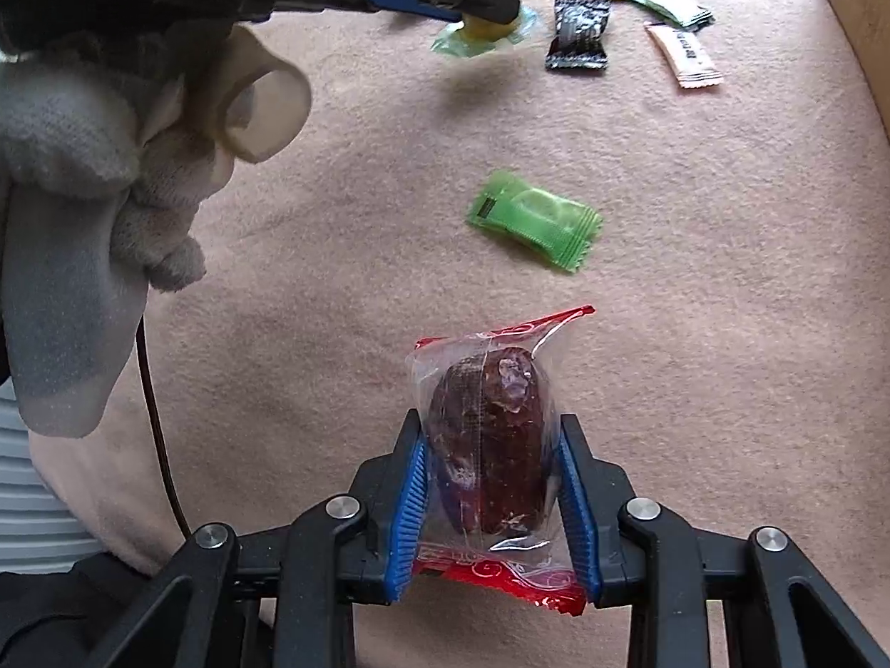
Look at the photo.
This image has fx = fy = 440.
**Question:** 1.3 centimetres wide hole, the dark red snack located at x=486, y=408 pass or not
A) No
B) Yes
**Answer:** A

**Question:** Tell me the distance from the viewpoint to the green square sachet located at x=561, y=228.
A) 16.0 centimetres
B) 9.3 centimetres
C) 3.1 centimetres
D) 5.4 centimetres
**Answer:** A

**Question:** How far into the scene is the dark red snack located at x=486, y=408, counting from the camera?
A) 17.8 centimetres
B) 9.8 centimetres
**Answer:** B

